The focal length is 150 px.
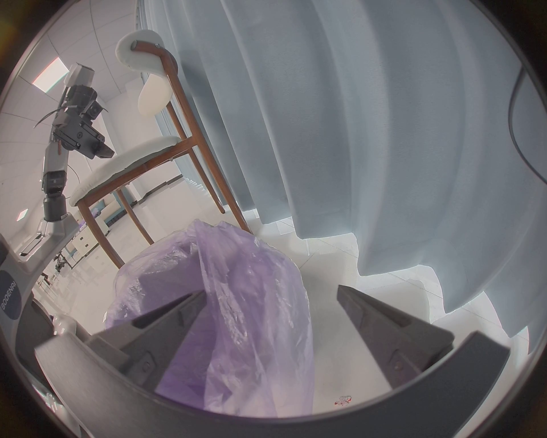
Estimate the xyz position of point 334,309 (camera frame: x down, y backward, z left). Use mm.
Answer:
(197, -278, -135)

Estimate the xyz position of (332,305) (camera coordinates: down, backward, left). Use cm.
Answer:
(19.1, -28.6, -13.2)

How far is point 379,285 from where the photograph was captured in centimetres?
28.1

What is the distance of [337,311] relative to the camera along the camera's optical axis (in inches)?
10.70

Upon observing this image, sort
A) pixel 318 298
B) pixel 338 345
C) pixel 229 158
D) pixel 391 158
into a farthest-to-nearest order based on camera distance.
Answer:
pixel 229 158 > pixel 318 298 > pixel 338 345 > pixel 391 158

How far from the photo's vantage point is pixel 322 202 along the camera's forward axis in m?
0.337

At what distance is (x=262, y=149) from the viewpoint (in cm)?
38.6

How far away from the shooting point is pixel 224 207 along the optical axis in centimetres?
76.1

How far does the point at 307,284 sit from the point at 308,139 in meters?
0.330

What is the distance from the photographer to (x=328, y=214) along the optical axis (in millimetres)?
355

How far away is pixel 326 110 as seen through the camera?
221 mm

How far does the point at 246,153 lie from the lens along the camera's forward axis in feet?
1.306

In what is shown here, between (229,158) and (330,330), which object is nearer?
(330,330)

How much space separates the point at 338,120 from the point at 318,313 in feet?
1.285

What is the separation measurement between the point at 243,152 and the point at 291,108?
8.06 inches

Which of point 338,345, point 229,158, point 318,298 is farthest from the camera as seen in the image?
point 229,158

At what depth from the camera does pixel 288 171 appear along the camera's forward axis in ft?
1.012

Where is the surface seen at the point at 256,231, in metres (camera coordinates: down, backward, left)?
(0.048, -0.577, 0.066)

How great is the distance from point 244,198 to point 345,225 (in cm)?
35.4

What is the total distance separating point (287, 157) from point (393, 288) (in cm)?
37.8

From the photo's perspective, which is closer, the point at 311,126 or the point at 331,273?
the point at 311,126

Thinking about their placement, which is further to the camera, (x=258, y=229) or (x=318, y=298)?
(x=258, y=229)

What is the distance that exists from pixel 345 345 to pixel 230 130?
0.576 m
